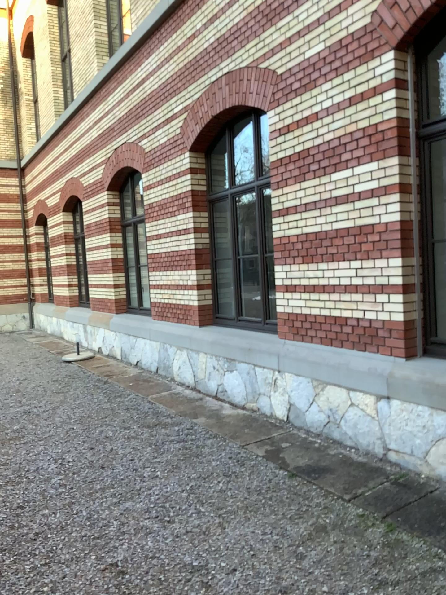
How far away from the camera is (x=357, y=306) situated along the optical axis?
164 inches

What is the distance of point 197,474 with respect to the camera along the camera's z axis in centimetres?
384

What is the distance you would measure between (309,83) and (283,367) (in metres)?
2.69

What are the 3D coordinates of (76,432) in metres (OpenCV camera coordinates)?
(-1.49, 1.45, 5.00)

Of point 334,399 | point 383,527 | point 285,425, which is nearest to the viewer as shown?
point 383,527

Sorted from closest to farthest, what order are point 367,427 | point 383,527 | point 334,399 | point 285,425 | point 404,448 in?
point 383,527
point 404,448
point 367,427
point 334,399
point 285,425

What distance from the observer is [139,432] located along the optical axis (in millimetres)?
4891

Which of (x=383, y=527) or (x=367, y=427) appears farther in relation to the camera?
(x=367, y=427)

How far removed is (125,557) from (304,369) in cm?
243

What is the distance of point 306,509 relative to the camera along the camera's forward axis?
3.24 meters

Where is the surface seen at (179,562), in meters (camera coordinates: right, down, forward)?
(-0.24, 1.51, 2.71)

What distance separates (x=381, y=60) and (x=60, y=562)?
13.4ft

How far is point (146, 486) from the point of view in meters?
3.70

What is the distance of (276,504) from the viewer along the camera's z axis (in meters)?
3.32

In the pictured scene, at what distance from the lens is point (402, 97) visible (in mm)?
3758

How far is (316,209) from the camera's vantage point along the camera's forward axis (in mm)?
4477

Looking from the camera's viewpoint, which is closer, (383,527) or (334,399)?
(383,527)

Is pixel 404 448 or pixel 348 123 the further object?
pixel 348 123

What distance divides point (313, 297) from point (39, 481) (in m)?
2.84

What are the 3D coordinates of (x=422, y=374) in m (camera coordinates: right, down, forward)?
(1.47, 0.61, 3.57)

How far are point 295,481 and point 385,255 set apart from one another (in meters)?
1.88

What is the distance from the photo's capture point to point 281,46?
15.2 ft

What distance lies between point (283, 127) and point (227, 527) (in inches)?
140
